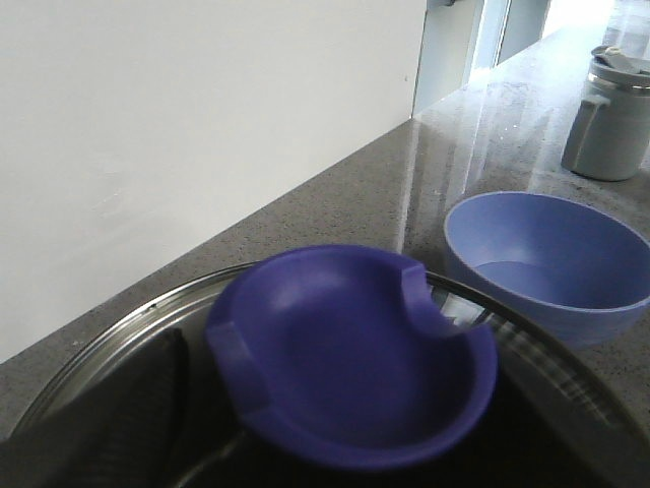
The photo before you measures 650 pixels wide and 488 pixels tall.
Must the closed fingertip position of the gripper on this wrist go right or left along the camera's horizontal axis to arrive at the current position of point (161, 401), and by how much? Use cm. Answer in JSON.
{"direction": "left", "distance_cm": 3.3}

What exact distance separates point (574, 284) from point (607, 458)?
379mm

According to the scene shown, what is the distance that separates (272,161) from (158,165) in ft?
0.47

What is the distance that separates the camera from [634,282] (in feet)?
1.19

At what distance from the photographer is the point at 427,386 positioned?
0.333 feet

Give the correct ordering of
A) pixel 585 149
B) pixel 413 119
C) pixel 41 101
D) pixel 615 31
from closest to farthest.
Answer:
1. pixel 41 101
2. pixel 585 149
3. pixel 413 119
4. pixel 615 31

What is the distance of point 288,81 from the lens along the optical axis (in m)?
0.49

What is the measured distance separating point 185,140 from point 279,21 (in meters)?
0.14

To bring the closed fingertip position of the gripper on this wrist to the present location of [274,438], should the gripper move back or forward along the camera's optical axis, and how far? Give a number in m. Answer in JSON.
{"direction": "back", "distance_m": 0.029}

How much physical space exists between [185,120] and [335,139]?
23.6 cm

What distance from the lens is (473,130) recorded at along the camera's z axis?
28.23 inches

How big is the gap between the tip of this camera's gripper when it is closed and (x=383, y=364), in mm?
16

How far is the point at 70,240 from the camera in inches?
13.71

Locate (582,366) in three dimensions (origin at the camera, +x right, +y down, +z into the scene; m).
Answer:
(0.081, 0.045, 0.160)

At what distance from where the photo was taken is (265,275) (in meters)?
0.12

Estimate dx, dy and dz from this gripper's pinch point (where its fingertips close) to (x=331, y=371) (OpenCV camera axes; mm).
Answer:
(2, -2, -10)

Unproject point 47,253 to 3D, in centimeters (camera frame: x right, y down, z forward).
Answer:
(-18.6, 2.0, 33.7)

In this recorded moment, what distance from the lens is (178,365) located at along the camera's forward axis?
0.11m

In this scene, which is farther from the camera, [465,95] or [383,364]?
[465,95]

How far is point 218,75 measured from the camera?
0.41 meters

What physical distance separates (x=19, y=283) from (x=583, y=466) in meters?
0.35

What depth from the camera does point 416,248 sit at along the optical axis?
18.48 inches

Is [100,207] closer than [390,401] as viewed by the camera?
No

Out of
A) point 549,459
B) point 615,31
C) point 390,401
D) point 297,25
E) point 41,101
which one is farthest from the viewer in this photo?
point 615,31

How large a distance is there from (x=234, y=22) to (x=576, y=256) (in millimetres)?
335

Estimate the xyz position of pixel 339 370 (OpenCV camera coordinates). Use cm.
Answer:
(0.3, 3.1, 10.7)

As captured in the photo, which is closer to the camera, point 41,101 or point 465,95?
point 41,101
